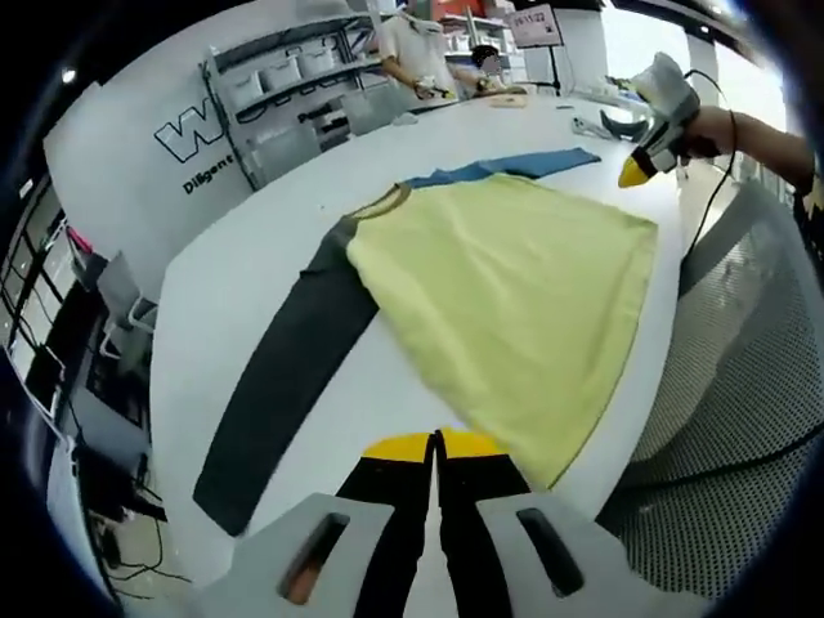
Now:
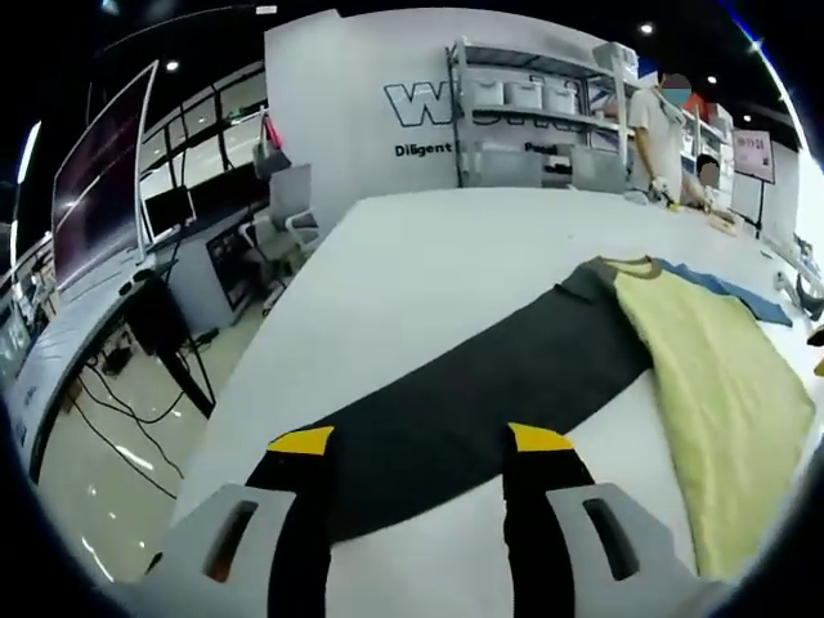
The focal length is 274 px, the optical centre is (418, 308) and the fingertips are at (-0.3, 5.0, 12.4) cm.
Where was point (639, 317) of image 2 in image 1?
[359, 261]
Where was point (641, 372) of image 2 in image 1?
[376, 311]
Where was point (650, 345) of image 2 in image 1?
[371, 285]
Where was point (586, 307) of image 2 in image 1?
[325, 276]
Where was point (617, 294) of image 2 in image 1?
[347, 249]
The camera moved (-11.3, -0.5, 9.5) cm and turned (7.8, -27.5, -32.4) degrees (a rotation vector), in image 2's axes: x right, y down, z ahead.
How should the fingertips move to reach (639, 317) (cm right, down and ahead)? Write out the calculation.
In image 1: (359, 261)
Lens distortion: too large to triangulate
Estimated depth ≈ 20.3 cm
Right of the camera ≈ 21.5 cm
Down from the camera ≈ 0.9 cm
Offset = (right, down, depth) - fingertips = (21.5, 0.9, 20.3) - (-0.3, 5.0, 12.4) = (21.8, -4.1, 7.9) cm
Would the fingertips close on that exact spot? no
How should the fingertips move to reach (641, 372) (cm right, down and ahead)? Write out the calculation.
In image 1: (376, 311)
Lens distortion: too large to triangulate
Estimated depth ≈ 17.2 cm
Right of the camera ≈ 19.2 cm
Down from the camera ≈ 5.6 cm
Offset = (right, down, depth) - fingertips = (19.2, 5.6, 17.2) - (-0.3, 5.0, 12.4) = (19.5, 0.6, 4.8) cm
Would the fingertips close on that exact spot? no
